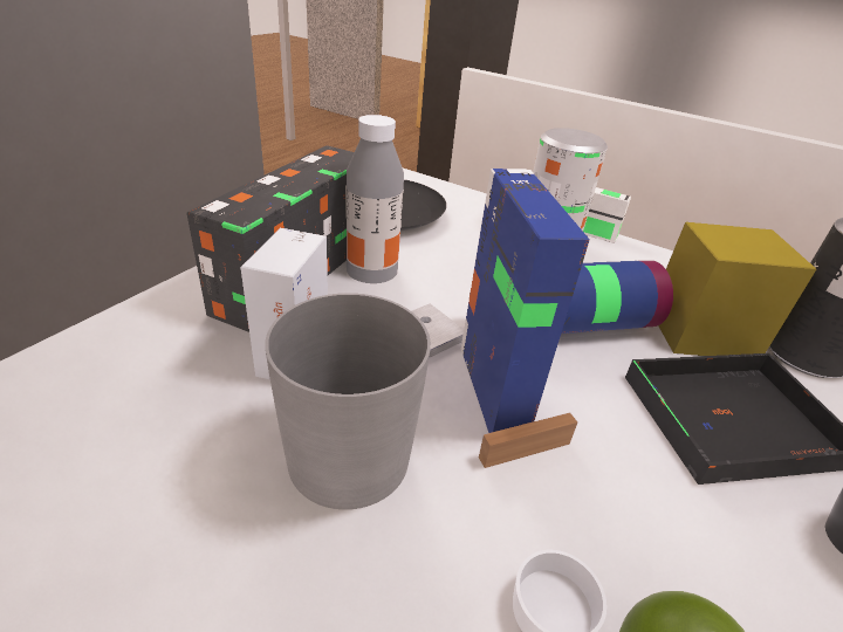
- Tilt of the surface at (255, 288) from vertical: 0 deg
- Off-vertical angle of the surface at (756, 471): 0 deg
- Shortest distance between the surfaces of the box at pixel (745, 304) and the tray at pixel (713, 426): 0.5 inches
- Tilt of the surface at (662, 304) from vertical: 16 deg
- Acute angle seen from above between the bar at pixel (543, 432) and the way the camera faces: 65 deg
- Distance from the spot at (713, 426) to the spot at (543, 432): 5.5 inches
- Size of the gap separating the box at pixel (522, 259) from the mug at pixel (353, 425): 2.1 inches
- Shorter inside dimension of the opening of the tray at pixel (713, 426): 3.8 inches
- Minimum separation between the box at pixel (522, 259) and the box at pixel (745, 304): 6.2 inches
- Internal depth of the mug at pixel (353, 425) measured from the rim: 3.6 inches
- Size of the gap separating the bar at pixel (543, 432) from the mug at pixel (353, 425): 1.7 inches
